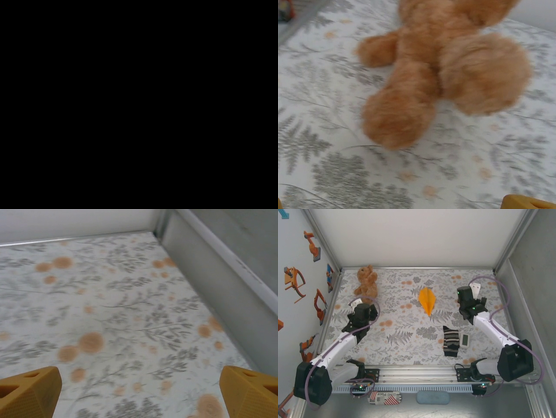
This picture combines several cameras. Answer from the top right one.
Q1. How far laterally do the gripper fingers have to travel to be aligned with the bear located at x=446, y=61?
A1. right: 4.5 centimetres

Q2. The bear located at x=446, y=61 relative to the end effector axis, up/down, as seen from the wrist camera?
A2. up: 3.9 centimetres

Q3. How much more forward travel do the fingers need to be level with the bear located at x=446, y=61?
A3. ~11.7 centimetres

